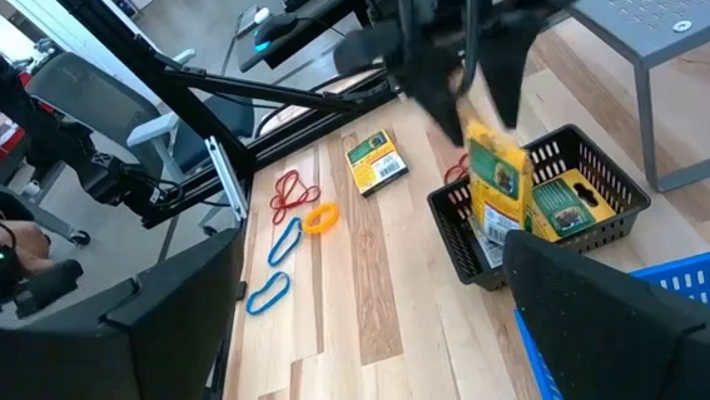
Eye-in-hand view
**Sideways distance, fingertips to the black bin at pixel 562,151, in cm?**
21 cm to the right.

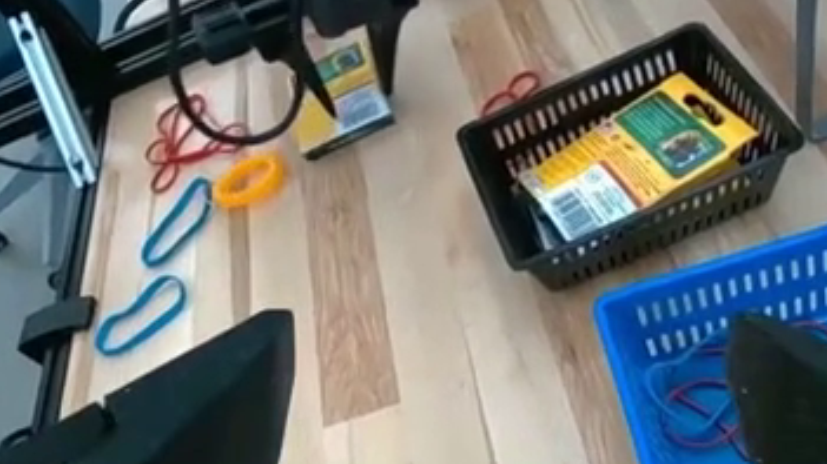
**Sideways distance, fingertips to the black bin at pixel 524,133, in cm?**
4 cm to the right.

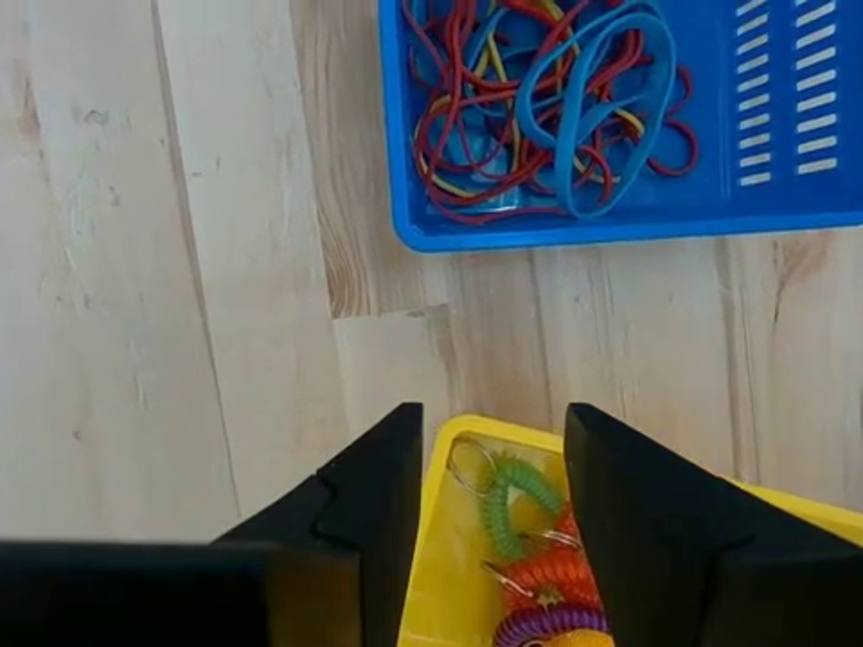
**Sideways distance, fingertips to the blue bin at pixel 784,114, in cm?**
11 cm to the right.

